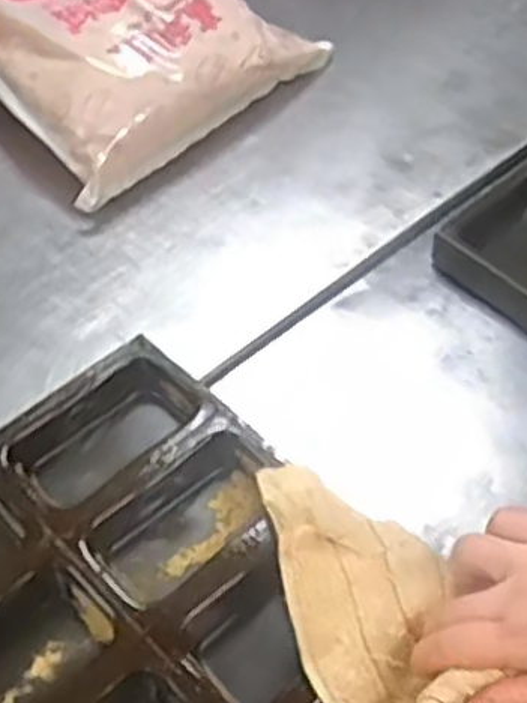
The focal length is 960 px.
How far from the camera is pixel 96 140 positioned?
2.699 feet

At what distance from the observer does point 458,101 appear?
36.65 inches

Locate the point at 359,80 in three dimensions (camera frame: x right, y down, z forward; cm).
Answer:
(9.6, -26.9, 94.6)

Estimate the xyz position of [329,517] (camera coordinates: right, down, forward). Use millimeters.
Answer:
(38, 94, 540)

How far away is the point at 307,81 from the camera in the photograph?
3.075ft

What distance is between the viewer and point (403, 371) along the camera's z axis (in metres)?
0.755

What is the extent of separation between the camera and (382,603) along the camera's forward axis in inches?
20.48

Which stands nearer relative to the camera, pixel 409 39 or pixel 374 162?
pixel 374 162

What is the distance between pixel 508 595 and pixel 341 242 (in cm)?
41.4

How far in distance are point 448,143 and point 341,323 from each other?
0.772ft

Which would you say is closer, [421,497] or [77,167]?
[421,497]

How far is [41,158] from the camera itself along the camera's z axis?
86.8 centimetres

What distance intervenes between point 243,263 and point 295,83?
0.778 ft

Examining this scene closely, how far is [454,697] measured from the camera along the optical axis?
1.528 ft

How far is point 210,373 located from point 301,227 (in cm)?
16.3

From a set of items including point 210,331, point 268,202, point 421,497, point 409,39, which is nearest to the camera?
point 421,497

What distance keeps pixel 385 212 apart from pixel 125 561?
0.412 metres

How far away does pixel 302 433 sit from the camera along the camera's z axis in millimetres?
729

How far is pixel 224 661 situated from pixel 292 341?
303 mm

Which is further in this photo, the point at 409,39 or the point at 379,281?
the point at 409,39

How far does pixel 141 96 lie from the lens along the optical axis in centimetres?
85.0

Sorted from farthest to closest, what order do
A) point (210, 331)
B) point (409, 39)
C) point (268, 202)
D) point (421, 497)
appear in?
1. point (409, 39)
2. point (268, 202)
3. point (210, 331)
4. point (421, 497)

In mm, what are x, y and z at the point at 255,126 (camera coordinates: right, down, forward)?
(-6, -213, 913)
